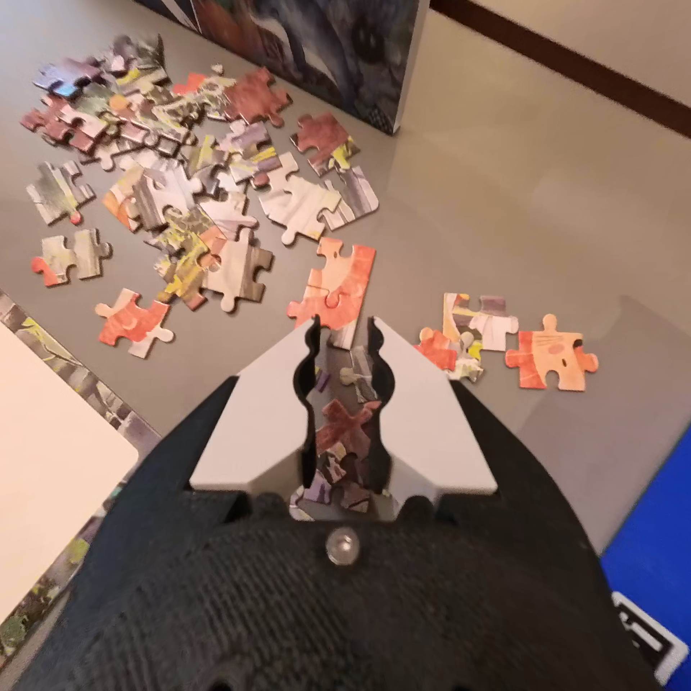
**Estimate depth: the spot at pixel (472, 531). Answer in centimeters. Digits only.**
6

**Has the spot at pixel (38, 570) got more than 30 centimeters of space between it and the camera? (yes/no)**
no

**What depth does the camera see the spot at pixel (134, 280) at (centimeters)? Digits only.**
18

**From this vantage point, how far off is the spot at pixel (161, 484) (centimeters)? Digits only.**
6

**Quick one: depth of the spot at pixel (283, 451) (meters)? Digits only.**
0.07

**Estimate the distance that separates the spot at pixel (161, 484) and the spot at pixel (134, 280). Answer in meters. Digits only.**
0.16

